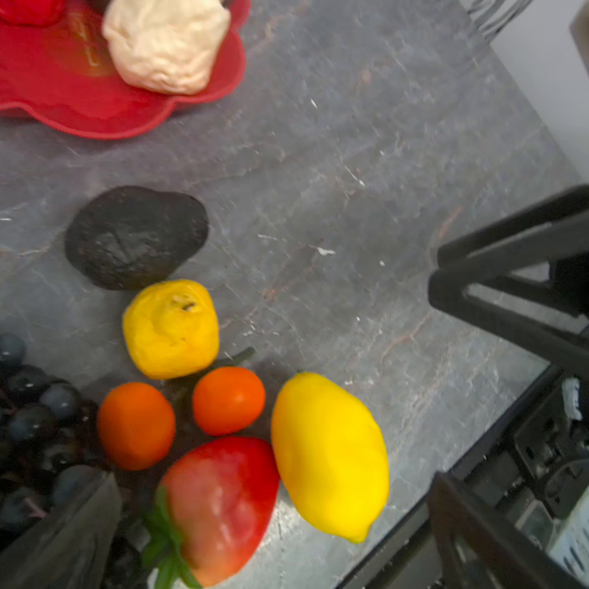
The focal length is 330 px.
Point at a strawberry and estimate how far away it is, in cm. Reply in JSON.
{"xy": [219, 502], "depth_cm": 15.9}
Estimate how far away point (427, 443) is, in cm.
25.6
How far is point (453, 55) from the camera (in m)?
0.428
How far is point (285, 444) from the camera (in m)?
0.182
